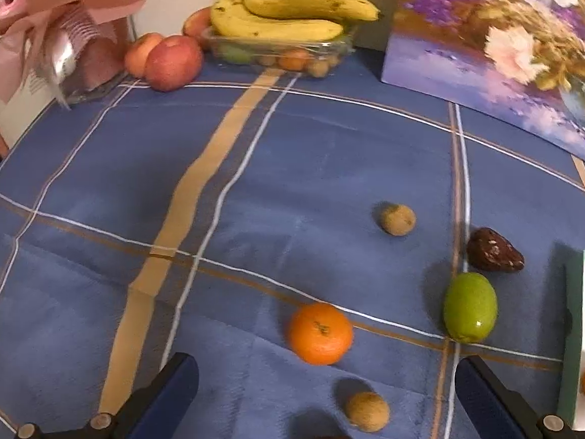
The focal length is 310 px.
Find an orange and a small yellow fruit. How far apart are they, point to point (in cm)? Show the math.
Orange: at (320, 331), depth ≈ 17.4 cm
Small yellow fruit: at (368, 411), depth ≈ 16.5 cm
Offset in the image plane ≈ 5.5 cm
Depth offset = 17.4 - 16.5 = 0.9 cm
Distance = √(offset in the image plane² + depth offset²) = √(5.5² + 0.9²) = 5.6 cm
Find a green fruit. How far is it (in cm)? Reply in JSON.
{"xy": [471, 304], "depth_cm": 18.3}
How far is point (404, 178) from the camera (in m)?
0.262
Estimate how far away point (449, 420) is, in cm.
18.0
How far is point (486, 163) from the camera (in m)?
0.280
